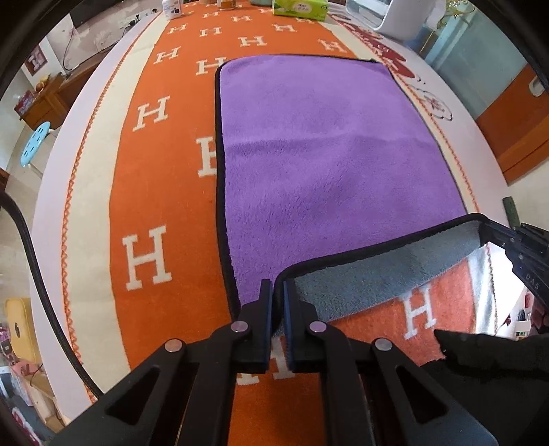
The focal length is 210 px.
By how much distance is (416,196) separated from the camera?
180 mm

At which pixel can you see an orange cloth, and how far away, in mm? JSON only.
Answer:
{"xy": [164, 191], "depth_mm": 165}

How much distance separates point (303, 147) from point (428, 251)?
0.15 meters

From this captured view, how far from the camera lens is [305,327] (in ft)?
0.25

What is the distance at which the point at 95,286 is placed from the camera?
13.7 cm

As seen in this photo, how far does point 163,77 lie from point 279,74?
166mm

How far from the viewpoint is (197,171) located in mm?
173

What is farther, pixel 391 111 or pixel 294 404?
pixel 391 111

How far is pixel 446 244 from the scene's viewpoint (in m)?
0.15

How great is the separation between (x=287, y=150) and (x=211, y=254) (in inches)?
4.37

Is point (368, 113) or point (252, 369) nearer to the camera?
point (252, 369)

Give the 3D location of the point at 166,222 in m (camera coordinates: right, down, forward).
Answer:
(-0.088, -0.008, 0.159)

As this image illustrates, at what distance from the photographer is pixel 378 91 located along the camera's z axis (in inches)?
8.79

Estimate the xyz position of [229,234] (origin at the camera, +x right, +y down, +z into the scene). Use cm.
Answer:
(-3.2, 0.1, 15.6)

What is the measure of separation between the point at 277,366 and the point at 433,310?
160 mm

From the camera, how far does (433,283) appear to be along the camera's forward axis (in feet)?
0.53

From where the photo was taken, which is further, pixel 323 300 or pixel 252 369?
pixel 323 300

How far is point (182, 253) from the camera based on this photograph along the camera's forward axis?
0.504ft

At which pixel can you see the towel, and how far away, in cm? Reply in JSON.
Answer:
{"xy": [322, 164], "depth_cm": 17.7}
